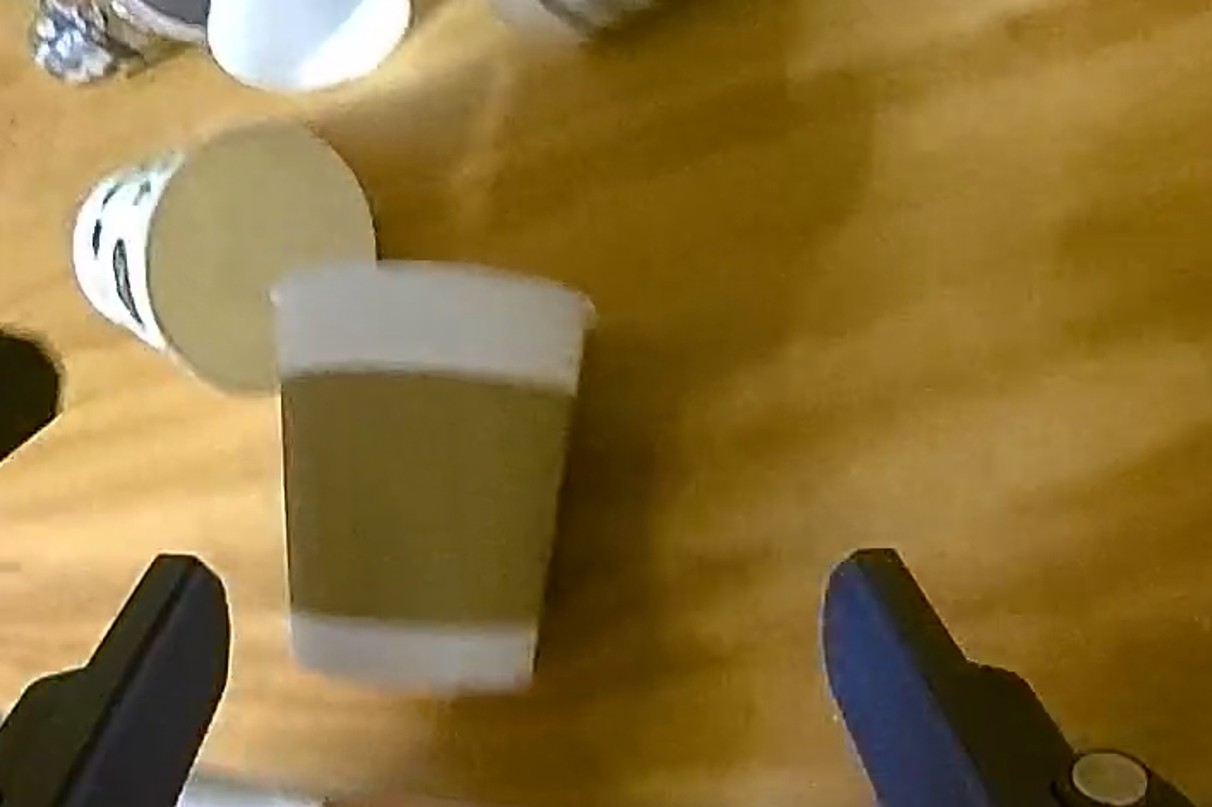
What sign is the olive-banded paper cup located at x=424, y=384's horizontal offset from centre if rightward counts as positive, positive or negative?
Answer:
negative
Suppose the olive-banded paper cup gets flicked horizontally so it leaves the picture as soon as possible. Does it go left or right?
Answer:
left
